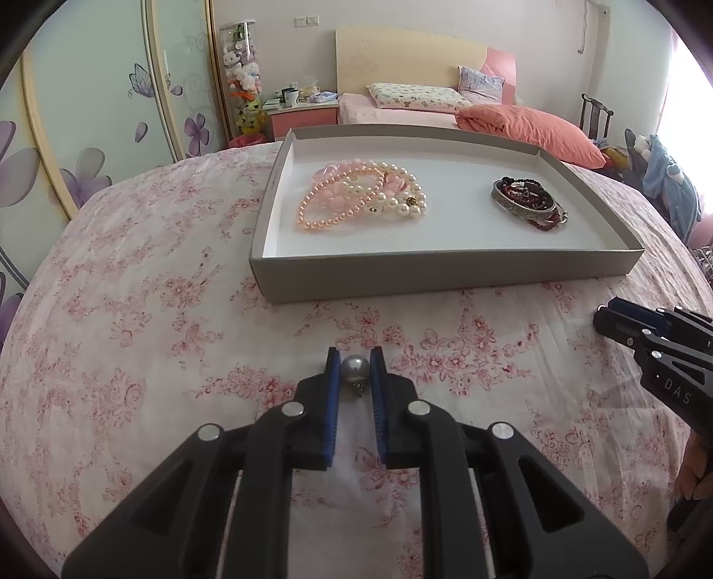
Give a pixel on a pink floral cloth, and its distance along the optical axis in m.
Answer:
(134, 356), 0.125 m

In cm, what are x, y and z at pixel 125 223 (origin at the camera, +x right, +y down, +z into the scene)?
(-25.6, -7.4, 21.7)

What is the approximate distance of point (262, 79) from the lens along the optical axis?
4.928 ft

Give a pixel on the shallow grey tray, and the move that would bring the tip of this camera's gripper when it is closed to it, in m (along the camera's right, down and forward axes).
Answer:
[400, 274], offset (0.024, -0.043, 0.009)

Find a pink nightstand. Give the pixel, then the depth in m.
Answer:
(302,117), 1.534 m

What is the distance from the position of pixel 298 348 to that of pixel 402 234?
0.107 meters

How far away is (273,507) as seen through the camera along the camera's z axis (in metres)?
0.040

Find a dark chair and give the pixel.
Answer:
(595, 115)

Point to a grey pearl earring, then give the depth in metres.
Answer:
(354,370), 0.119 metres

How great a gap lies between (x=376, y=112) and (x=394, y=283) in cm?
158.1

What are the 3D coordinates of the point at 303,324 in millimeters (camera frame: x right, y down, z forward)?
(-28, 18, 144)

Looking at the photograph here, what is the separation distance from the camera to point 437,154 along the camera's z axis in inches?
10.99

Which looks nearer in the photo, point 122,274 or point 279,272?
point 279,272

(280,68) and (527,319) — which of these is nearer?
(527,319)

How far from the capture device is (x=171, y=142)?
3.365 ft

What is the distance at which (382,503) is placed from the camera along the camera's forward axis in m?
0.088

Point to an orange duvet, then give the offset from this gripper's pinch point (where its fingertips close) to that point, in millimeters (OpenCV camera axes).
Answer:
(530, 126), offset (766, -752, 722)

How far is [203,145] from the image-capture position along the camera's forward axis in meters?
1.388

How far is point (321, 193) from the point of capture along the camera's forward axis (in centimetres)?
20.4

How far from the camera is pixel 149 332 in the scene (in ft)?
0.448

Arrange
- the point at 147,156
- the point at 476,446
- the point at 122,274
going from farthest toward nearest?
the point at 147,156, the point at 122,274, the point at 476,446

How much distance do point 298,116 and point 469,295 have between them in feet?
6.041

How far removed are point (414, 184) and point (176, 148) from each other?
4.821 feet
